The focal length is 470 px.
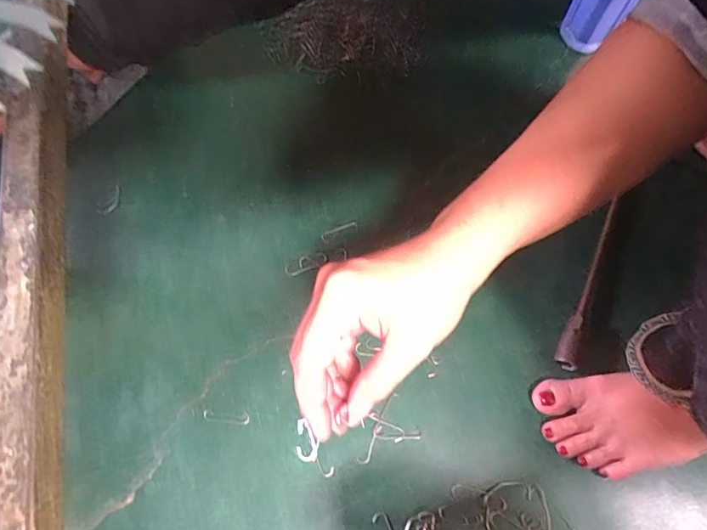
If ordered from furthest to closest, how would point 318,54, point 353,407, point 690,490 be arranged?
point 318,54
point 690,490
point 353,407

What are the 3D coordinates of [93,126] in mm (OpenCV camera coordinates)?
(-295, -158, 550)

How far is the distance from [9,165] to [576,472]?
521 mm

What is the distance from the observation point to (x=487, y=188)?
0.275m

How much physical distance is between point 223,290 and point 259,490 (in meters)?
0.193

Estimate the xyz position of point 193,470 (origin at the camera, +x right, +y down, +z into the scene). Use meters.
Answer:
(-0.143, 0.184, 0.424)

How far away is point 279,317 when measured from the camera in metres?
0.472

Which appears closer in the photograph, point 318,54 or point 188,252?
point 188,252

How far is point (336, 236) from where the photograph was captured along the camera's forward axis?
0.498m

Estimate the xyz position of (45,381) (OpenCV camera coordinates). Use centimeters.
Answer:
(-19.2, 7.3, 30.0)

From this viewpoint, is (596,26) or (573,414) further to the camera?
(596,26)

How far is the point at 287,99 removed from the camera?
58.8 cm

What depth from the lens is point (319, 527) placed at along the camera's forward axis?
40.7cm

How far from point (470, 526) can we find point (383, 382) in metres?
0.243

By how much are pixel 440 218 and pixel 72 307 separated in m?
0.389

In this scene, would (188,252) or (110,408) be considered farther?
(188,252)

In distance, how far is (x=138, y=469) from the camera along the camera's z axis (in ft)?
1.395

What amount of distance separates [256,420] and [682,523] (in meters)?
0.389

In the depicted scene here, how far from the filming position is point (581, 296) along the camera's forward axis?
467mm

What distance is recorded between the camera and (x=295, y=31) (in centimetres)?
60.1

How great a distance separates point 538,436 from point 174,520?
0.333 m

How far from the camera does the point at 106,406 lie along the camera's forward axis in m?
0.442

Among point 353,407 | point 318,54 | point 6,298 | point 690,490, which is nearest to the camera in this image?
point 353,407
